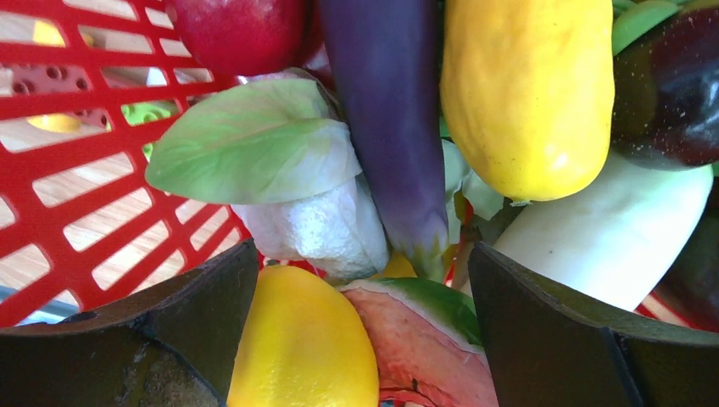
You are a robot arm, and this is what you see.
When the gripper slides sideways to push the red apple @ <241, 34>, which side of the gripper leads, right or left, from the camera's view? left
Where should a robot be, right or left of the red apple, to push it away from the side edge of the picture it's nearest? left
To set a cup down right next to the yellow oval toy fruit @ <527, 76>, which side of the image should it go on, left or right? right
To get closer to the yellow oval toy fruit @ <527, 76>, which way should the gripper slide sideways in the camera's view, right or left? right
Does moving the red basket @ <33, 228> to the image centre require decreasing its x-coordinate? no
